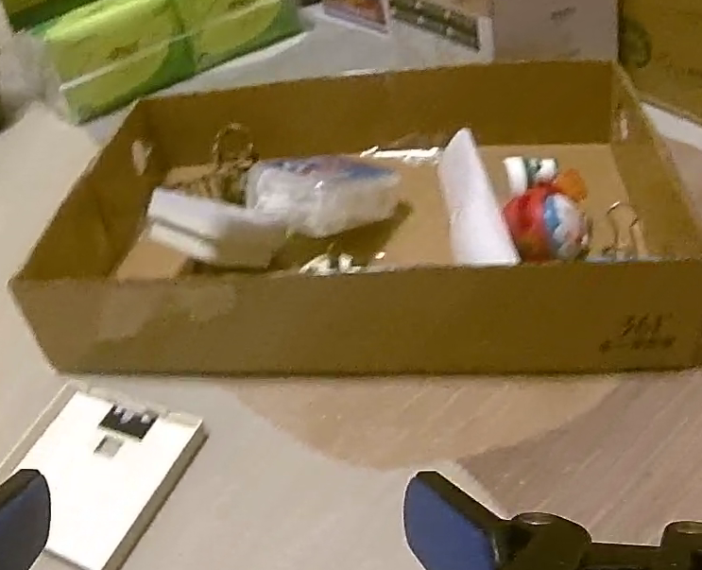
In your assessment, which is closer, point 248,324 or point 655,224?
point 248,324

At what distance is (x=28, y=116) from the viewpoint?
663 millimetres

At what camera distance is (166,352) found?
1.111 feet

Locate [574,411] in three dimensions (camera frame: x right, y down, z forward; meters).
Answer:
(0.103, 0.056, 0.306)

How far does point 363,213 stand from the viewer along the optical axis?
39.2 centimetres

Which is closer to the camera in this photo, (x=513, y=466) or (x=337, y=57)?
(x=513, y=466)

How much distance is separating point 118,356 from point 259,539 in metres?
0.13

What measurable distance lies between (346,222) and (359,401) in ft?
0.34

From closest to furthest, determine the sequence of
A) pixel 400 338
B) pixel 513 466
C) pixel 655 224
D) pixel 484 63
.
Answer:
1. pixel 513 466
2. pixel 400 338
3. pixel 655 224
4. pixel 484 63

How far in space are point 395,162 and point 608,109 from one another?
15.4 cm

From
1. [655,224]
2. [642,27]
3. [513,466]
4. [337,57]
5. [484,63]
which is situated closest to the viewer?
[513,466]

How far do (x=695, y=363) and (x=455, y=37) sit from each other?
10.81 inches

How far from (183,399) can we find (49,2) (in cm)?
47.0

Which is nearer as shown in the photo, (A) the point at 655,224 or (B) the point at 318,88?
(A) the point at 655,224

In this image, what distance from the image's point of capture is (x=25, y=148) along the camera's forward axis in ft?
1.99

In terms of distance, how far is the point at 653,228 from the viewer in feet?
1.20

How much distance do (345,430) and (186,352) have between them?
3.44 inches

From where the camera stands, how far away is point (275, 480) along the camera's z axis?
297 millimetres

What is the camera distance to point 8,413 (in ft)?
1.13

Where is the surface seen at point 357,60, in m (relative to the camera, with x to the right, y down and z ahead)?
(0.010, -0.208, 0.634)

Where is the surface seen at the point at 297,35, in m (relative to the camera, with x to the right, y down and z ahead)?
(-0.050, -0.261, 0.707)

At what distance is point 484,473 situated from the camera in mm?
289

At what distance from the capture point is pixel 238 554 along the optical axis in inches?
10.61
